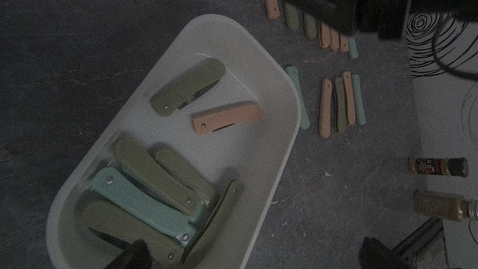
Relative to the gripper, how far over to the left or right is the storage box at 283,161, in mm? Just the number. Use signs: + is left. -34
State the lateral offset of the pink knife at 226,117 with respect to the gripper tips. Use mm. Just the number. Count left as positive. +34
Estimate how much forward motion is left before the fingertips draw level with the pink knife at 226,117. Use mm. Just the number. 194
